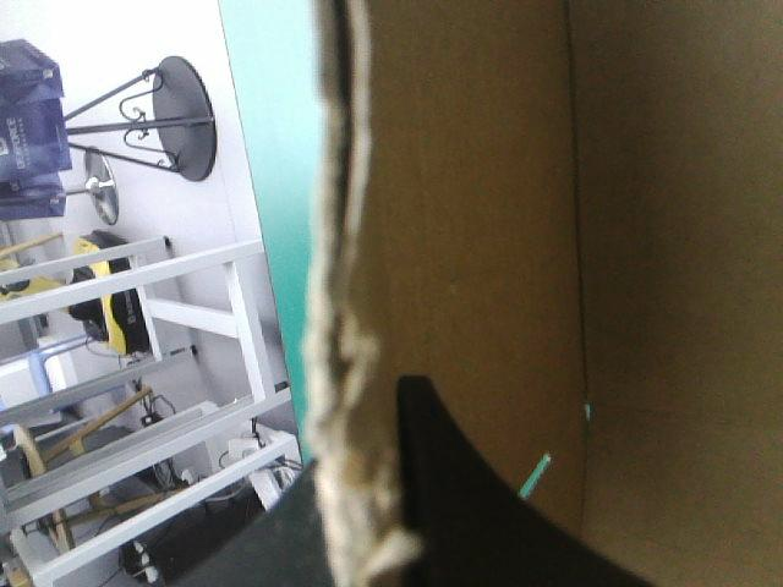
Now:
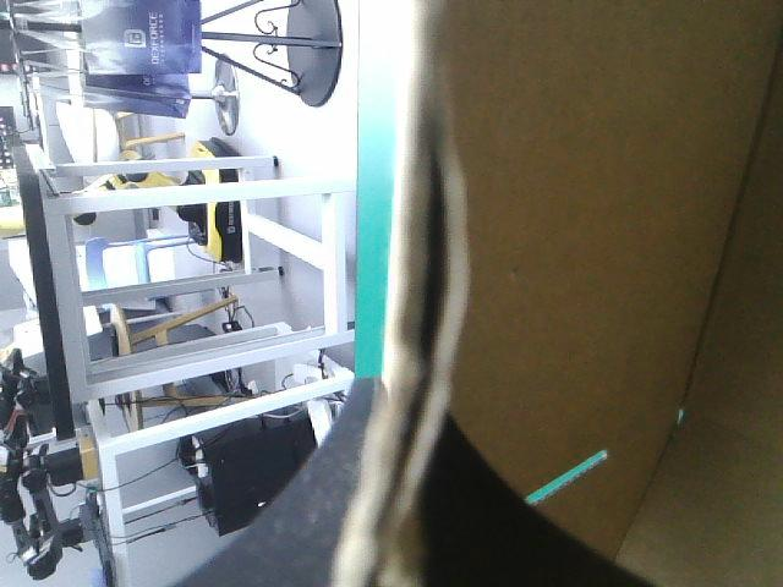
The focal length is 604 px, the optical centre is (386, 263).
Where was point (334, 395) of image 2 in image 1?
[276, 462]
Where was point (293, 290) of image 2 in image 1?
[210, 367]
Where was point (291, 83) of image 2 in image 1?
[169, 163]
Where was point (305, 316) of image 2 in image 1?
[229, 390]
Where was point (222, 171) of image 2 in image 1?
[111, 262]
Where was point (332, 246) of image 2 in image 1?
[243, 313]
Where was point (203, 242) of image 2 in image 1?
[104, 338]
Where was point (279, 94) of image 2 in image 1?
[158, 176]
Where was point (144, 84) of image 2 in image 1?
[13, 190]
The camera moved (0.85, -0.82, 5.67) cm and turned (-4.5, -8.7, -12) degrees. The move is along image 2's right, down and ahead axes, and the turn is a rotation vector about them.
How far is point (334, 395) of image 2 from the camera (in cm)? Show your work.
Same point in image 1: (276, 462)
Lens distortion: small
With the camera's turn undone = (276, 462) rotated by (4.5, 8.7, 12) degrees = (337, 391)
Shift in y = 391 - 395 = -4 px, too small to triangulate
Estimated depth ≈ 252.8 cm
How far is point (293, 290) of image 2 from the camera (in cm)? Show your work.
Same point in image 1: (210, 367)
Lens distortion: small
With the camera's turn undone = (210, 367) rotated by (4.5, 8.7, 12) degrees = (294, 289)
Shift in x = 294 - 293 = 1 px, too small to triangulate
Estimated depth ≈ 319.9 cm
